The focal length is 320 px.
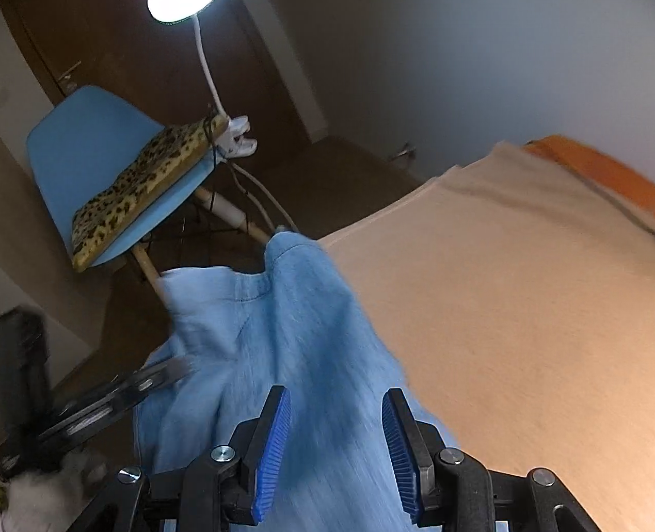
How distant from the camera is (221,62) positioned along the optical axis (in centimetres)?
112.7

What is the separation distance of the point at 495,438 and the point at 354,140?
1.21m

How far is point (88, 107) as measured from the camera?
1.990ft

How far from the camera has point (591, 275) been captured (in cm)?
18.6

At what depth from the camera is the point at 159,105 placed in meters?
1.14

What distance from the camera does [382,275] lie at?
0.869ft

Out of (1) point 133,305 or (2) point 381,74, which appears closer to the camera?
(2) point 381,74

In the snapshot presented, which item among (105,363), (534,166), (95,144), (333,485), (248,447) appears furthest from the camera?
(105,363)

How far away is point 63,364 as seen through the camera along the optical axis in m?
0.98

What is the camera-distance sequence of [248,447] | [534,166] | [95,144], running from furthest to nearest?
[95,144], [534,166], [248,447]

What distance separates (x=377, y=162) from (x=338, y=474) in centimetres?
107.7

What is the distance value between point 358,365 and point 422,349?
49mm

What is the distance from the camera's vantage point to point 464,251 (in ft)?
0.82

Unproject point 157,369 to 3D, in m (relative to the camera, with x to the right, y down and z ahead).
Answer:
(-0.121, 0.069, 0.196)

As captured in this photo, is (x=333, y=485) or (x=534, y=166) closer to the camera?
(x=333, y=485)

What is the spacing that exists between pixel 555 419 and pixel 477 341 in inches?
2.96

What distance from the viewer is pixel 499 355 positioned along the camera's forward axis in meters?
0.18

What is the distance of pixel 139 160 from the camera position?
657 mm

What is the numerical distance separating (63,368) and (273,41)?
1667 mm

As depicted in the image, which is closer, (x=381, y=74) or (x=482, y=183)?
(x=482, y=183)

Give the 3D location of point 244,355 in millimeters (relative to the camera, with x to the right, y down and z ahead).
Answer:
(-61, 65, 227)

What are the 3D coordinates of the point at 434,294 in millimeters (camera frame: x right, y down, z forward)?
(80, 20, 232)

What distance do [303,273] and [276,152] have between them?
1308 millimetres
